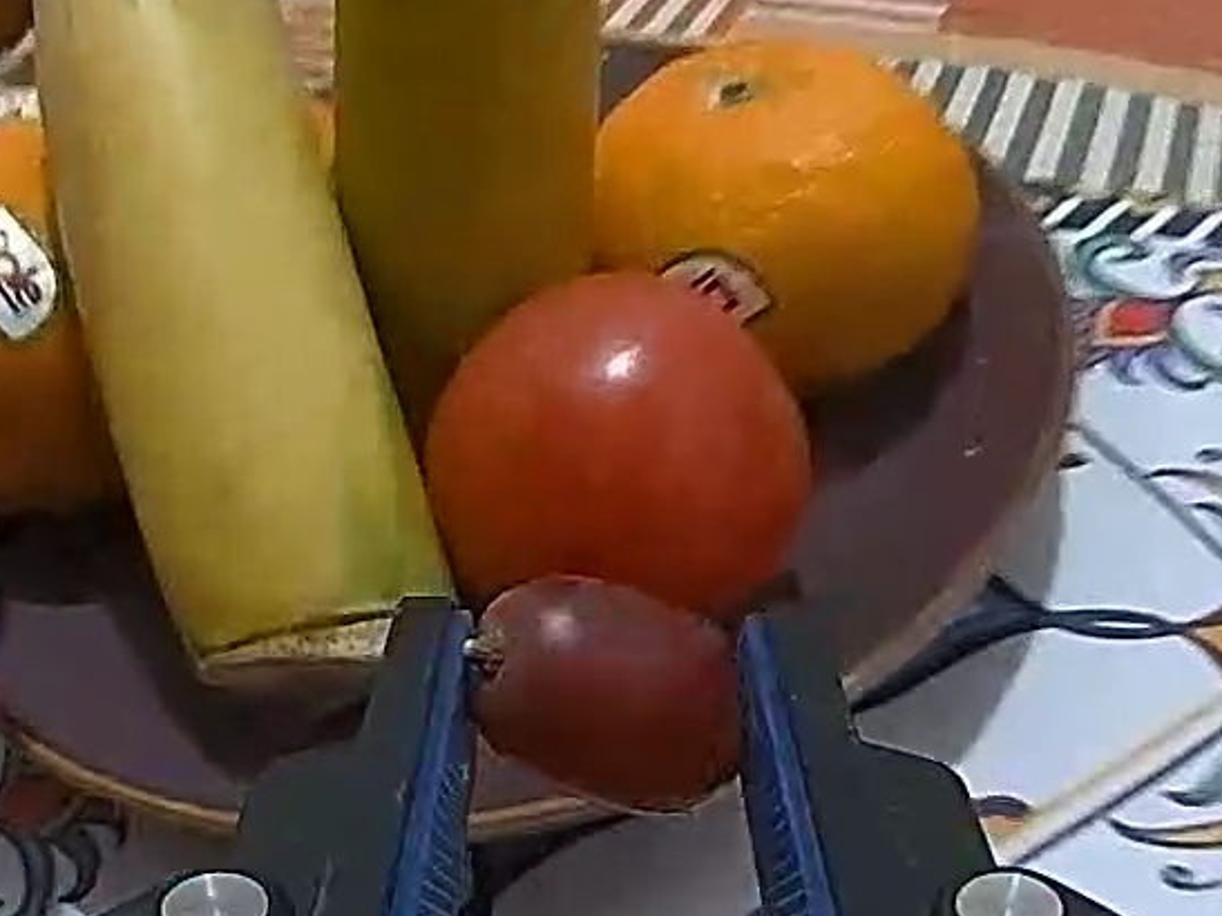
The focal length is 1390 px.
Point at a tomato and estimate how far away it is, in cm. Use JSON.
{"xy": [624, 439], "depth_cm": 15.8}
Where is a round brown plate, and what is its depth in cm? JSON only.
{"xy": [934, 450], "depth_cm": 19.6}
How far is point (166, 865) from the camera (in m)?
0.174
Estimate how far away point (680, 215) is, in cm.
19.2
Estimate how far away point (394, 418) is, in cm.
17.2
